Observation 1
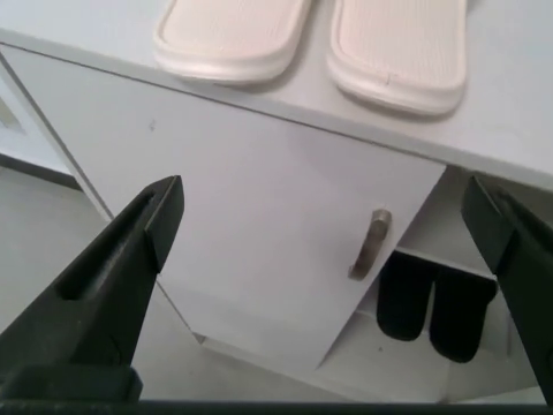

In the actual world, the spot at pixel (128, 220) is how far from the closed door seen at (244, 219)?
19.9cm
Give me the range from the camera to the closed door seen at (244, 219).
29.9cm
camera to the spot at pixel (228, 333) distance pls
69.9cm
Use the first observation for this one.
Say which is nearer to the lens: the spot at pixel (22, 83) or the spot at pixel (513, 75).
The spot at pixel (513, 75)
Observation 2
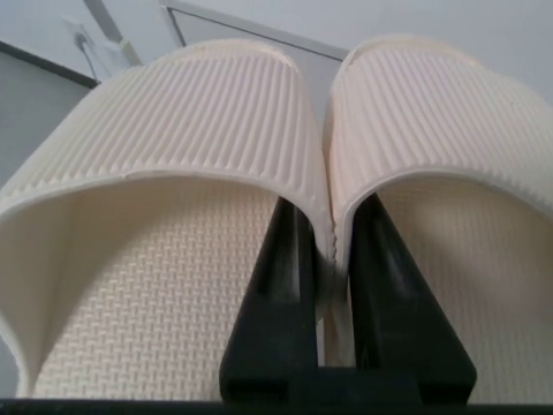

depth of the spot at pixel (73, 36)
121.9cm
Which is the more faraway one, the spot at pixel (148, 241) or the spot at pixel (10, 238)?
The spot at pixel (148, 241)
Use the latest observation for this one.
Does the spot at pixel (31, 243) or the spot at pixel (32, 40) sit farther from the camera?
The spot at pixel (32, 40)
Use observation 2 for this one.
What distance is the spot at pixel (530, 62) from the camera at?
25.5cm
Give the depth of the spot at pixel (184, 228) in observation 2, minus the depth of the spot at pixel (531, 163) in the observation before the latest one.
-2.9cm
